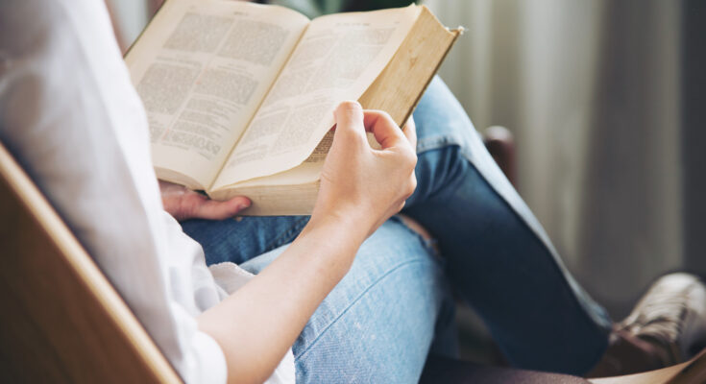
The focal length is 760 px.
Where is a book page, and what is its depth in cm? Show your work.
Position in the image: (315, 90)
Endpoints: (217, 188), (411, 6)
Size in the image = √((411 − 217)² + (188 − 6)²) = 266 px
Real size ≈ 22.5 cm
Distance from the camera = focal length × real size / size in the image = 760 × 22.5 / 266 = 64.3 cm
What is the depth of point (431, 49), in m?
0.608
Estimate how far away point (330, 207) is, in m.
0.518
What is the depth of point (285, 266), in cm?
48.8
